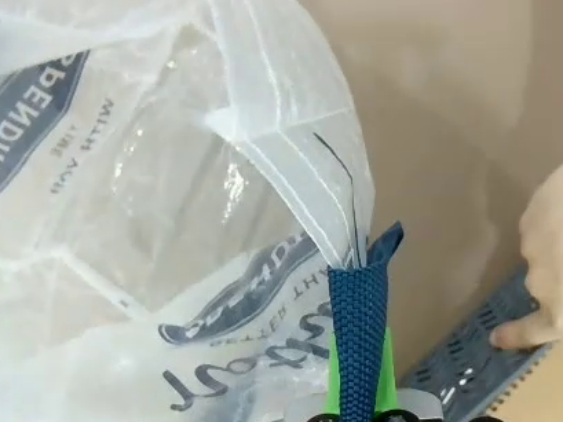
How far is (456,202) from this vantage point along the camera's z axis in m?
0.37

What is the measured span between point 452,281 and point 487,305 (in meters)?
0.04

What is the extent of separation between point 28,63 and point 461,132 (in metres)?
0.30

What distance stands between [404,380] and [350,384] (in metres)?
0.30

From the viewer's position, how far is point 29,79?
0.850ft

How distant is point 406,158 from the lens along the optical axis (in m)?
0.37

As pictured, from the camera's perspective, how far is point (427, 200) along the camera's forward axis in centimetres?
37.2

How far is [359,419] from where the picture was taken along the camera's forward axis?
0.341ft

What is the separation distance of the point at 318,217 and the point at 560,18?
0.34 m

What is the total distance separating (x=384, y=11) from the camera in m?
0.36

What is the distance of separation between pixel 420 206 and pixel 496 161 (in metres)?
0.07

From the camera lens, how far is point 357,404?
0.11 metres

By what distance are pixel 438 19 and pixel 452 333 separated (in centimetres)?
24.8

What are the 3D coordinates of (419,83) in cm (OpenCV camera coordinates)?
(10.3, -9.8, 36.2)

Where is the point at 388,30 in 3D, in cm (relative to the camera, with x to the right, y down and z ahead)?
(8.0, -13.9, 36.0)

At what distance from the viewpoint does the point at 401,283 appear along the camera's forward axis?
38.2cm

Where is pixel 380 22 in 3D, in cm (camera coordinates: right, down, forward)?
(7.4, -14.5, 36.0)

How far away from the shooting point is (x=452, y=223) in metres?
0.37
